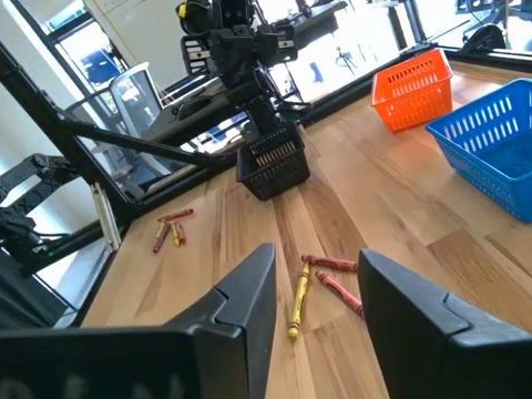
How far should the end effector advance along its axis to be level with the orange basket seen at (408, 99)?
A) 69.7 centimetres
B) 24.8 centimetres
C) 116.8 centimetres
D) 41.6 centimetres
D) 41.6 centimetres

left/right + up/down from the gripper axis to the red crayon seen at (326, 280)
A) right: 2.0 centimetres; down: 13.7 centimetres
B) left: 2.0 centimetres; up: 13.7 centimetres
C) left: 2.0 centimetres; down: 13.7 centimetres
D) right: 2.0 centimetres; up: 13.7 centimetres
A) right: 2.0 centimetres; down: 13.7 centimetres

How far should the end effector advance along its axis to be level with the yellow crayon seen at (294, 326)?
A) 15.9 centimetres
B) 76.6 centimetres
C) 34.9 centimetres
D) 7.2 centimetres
A) 15.9 centimetres

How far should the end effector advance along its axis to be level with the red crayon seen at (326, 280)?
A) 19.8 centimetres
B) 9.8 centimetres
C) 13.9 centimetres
A) 19.8 centimetres

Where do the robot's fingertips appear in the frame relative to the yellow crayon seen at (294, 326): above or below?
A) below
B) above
B) above

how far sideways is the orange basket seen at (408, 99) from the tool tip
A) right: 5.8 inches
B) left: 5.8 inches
A) right: 5.8 inches

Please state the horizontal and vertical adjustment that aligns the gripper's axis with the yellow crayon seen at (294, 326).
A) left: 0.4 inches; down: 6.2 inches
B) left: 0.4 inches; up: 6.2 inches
A) left: 0.4 inches; down: 6.2 inches

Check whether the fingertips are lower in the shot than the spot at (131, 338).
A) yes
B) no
B) no

